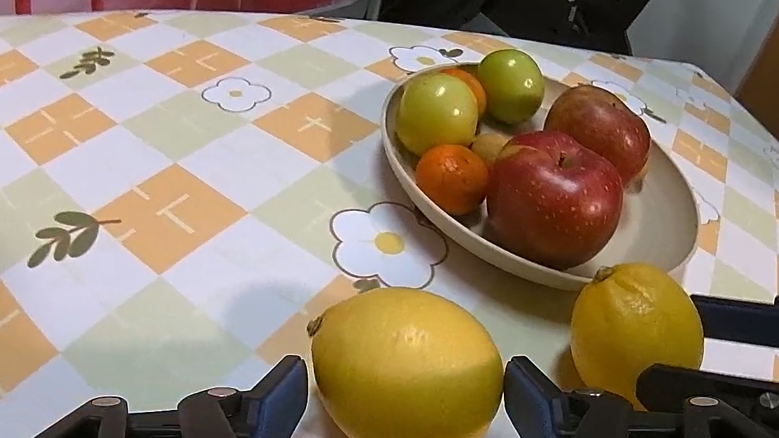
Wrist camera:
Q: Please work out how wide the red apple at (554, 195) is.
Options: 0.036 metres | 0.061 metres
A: 0.061 metres
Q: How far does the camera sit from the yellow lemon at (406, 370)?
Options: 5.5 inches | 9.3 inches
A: 5.5 inches
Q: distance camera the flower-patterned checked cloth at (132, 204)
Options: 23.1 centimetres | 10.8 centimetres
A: 23.1 centimetres
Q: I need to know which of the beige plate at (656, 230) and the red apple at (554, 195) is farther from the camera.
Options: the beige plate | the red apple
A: the beige plate
